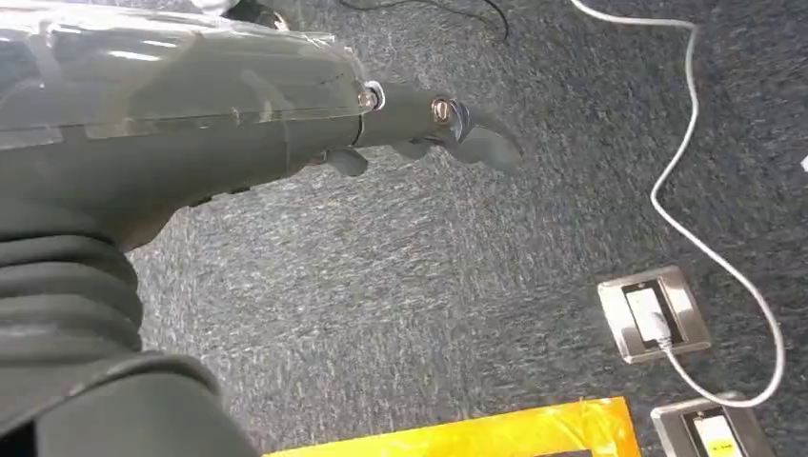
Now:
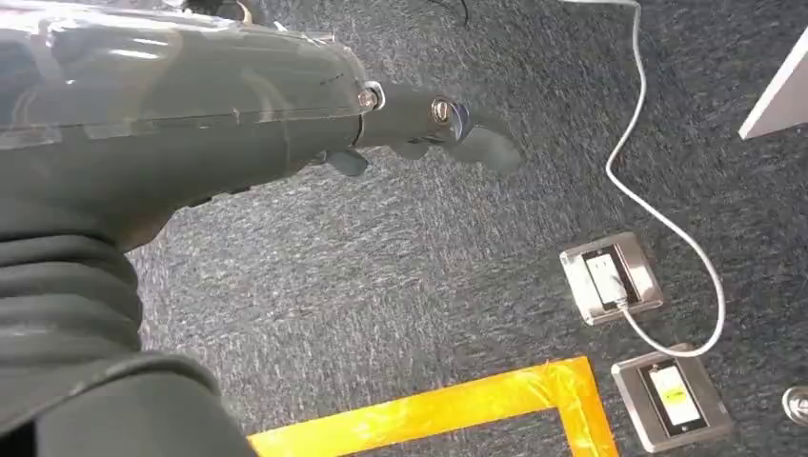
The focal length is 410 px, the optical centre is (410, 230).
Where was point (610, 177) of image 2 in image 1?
[655, 206]
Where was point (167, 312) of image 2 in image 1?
[193, 322]
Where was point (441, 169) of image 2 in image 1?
[475, 190]
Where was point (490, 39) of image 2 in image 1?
[530, 56]
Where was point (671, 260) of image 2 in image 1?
[720, 299]
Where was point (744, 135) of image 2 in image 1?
[806, 167]
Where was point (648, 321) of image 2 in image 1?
[693, 364]
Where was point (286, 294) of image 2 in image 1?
[311, 311]
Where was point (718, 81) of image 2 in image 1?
[779, 107]
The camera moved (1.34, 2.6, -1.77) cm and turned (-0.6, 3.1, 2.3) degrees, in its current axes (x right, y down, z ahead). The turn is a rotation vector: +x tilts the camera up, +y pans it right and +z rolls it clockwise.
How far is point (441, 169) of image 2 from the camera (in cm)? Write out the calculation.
In image 1: (475, 190)
Lens distortion: small
With the camera's turn undone = (475, 190) rotated by (0.6, -3.1, -2.3) degrees = (451, 184)
Parallax in y = 184 - 169 = 15 px
Pixels from centre = 184 - 230 = -46 px
Depth = (focal length * move down - pixels from centre * move ahead) / parallax = (410 * 2.6 - (-46) * (-1.77)) / 15 = (1066 - 81.42) / 15 = 984.58 / 15 = 65.6 cm
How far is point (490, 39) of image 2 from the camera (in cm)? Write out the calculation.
In image 1: (530, 56)
Lens distortion: small
With the camera's turn undone = (530, 56) rotated by (0.6, -3.1, -2.3) degrees = (500, 49)
Parallax in x = 500 - 490 = 10 px
Pixels from centre = 500 - 410 = 90 px
Depth = (focal length * move right - pixels from centre * move ahead) / parallax = (410 * 1.34 - 90 * (-1.77)) / 10 = (549.4 - (-159.3)) / 10 = 708.7 / 10 = 70.9 cm
